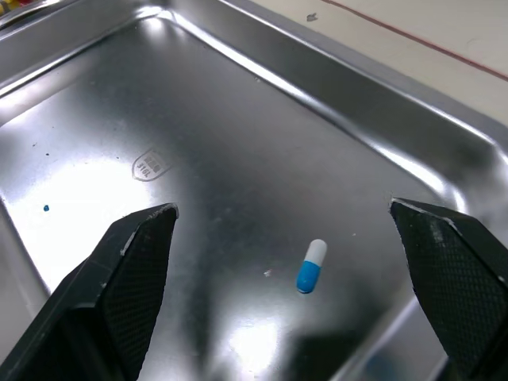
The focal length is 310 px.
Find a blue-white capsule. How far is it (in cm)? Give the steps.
Location: (316, 252)
Endpoints: (303, 292), (320, 240)
Size in pixels = √((320 − 303)² + (292 − 240)²) = 55 px
Physical size ≈ 2.3 cm
Distance from the camera = focal length × physical size / size in pixels = 310 × 2.3 / 55 = 13.0 cm
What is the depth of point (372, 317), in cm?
11.2
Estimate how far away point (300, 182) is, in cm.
14.9
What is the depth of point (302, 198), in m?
0.144
